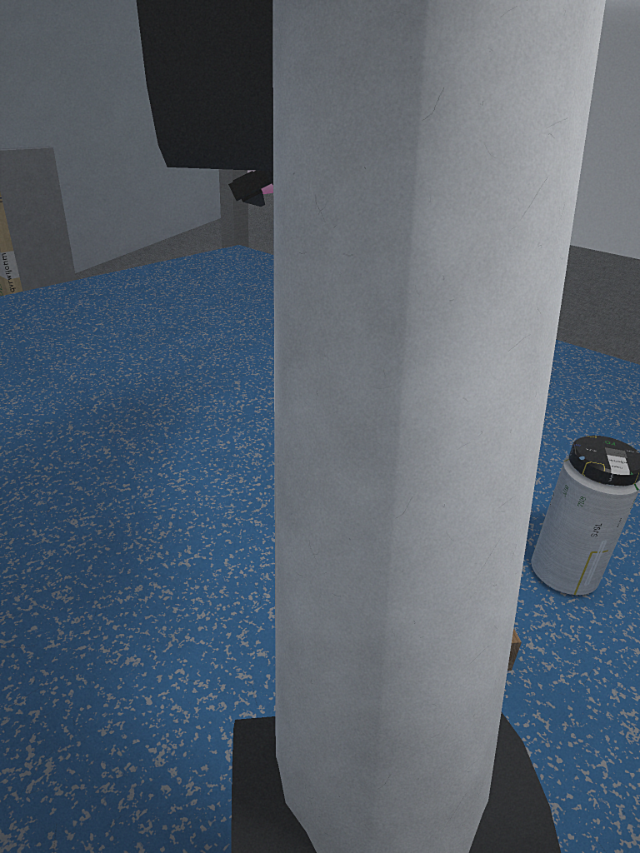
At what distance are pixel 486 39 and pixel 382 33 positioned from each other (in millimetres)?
20

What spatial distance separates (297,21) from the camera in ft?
0.414

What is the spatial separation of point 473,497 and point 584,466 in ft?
1.224

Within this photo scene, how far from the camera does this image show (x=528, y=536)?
0.600m

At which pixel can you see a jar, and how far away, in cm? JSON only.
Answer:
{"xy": [587, 514], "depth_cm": 48.2}

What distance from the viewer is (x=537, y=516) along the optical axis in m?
0.628

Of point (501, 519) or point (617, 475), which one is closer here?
point (501, 519)

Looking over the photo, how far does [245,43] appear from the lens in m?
0.169

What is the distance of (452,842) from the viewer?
18.5 cm

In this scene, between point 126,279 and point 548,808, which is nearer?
point 548,808

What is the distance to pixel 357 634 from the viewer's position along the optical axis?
0.158m

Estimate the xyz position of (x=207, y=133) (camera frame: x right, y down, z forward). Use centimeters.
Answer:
(-3.7, -9.8, 19.2)

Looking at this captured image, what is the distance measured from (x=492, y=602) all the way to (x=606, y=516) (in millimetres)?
371

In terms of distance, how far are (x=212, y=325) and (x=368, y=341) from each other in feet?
3.116

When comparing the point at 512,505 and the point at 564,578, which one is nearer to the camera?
the point at 512,505

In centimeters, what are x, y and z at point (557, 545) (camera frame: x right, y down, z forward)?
(21.2, 10.6, 51.2)

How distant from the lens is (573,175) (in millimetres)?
137

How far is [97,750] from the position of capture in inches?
15.43
